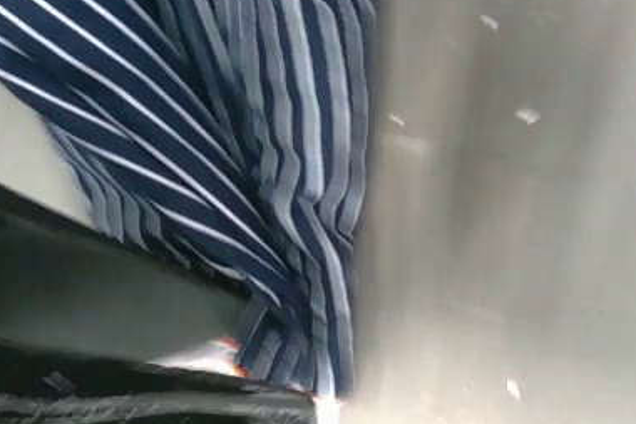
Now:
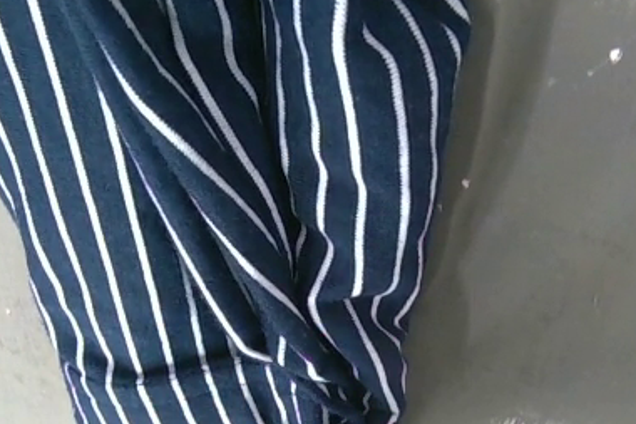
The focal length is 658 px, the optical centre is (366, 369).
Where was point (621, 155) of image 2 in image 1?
[489, 78]
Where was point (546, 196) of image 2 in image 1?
[443, 113]
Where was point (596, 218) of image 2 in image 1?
[477, 126]
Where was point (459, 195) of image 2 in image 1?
[383, 118]
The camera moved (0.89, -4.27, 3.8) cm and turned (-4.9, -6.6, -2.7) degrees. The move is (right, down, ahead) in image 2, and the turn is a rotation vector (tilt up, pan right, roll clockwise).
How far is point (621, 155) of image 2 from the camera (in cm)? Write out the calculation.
In image 1: (489, 78)
Lens distortion: small
With the camera's turn undone = (489, 78) rotated by (4.9, 6.6, 2.7) degrees = (593, 6)
Parallax in y = 6 − 155 = -149 px
Pixels from centre = 6 − 369 = -363 px
Depth = (focal length × move down − pixels from centre × move ahead) / parallax = (658 × (-4.27) − (-363) × 3.8) / (-149) = (-2809.66 − (-1379.4)) / (-149) = -1430.26 / (-149) = 9.6 cm
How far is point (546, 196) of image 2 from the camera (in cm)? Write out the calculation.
In image 1: (443, 113)
Lens distortion: small
With the camera's turn undone = (443, 113) rotated by (4.9, 6.6, 2.7) degrees = (540, 45)
Parallax in y = 45 − 196 = -151 px
Pixels from centre = 45 − 369 = -324 px
Depth = (focal length × move down − pixels from centre × move ahead) / parallax = (658 × (-4.27) − (-324) × 3.8) / (-151) = (-2809.66 − (-1231.2)) / (-151) = -1578.46 / (-151) = 10.5 cm
